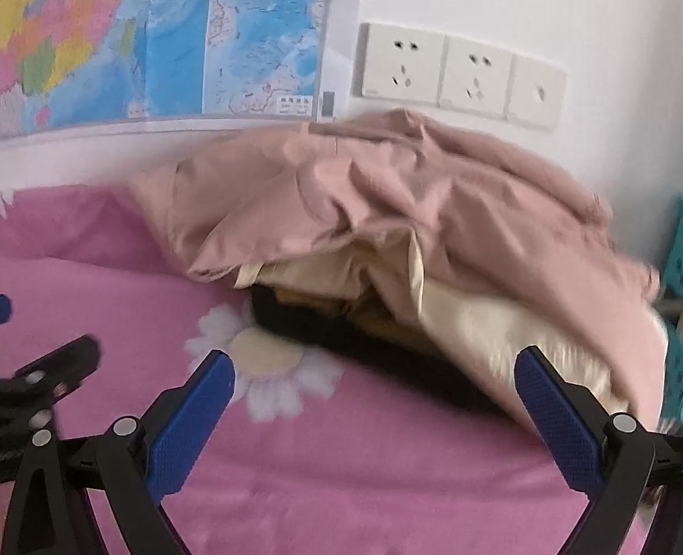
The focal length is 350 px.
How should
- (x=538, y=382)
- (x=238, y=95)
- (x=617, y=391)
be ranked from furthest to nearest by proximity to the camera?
(x=238, y=95), (x=617, y=391), (x=538, y=382)

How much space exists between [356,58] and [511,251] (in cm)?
24.4

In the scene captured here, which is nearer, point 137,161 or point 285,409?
point 285,409

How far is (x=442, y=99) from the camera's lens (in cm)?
30.6

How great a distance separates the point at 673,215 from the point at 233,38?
626mm

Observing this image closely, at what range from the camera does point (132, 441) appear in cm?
6.5

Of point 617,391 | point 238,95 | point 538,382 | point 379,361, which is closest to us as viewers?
point 538,382

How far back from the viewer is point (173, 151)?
0.36 meters

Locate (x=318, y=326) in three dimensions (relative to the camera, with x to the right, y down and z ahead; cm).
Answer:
(-1.8, 3.8, 26.9)

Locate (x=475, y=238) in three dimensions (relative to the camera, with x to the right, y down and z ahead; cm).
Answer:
(8.1, -2.3, 20.1)

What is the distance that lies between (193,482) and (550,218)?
0.33 metres

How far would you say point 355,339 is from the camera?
26.7 centimetres

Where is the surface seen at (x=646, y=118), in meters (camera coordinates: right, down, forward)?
(0.377, -0.195, 0.280)

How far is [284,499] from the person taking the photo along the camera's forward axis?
17.0cm

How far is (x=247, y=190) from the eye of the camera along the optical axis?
25.2cm

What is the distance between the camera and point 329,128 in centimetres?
30.5

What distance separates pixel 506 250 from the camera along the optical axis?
18.9 centimetres

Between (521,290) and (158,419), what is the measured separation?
7.55 inches

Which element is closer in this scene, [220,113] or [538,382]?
[538,382]

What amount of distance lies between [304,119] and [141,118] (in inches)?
7.95

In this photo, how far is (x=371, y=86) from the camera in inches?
12.15

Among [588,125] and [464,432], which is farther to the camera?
[588,125]

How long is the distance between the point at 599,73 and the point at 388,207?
12.64 inches
